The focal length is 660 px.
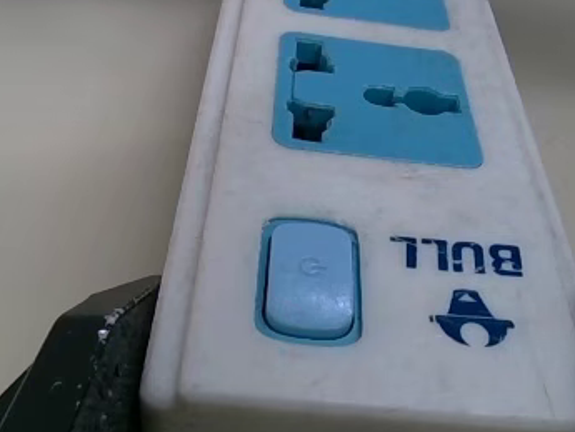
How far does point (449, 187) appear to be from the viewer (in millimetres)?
98

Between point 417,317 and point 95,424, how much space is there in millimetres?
39

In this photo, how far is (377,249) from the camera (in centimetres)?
8.8

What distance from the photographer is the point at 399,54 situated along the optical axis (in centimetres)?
12.4

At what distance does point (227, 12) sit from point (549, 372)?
0.091 meters

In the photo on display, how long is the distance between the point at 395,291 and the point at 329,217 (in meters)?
0.015

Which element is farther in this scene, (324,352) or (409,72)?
(409,72)

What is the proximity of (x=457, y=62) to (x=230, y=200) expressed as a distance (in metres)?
0.058

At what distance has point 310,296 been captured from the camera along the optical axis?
80 millimetres

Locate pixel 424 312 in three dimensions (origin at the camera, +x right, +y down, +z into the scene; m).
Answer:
(0.017, 0.012, 0.082)

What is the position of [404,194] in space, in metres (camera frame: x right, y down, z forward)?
(0.017, -0.003, 0.096)

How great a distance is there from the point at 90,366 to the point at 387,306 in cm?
3.6

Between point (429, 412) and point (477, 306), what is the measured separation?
0.057 ft

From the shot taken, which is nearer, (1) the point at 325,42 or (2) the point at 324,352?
(2) the point at 324,352

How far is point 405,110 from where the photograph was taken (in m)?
0.112

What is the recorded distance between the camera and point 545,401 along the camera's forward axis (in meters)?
0.074

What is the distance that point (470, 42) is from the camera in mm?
130

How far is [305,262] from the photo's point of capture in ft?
0.276

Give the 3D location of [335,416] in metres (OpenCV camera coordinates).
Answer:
(0.005, 0.022, 0.071)

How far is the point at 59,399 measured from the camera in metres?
0.063

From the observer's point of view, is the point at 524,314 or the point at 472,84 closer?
the point at 524,314
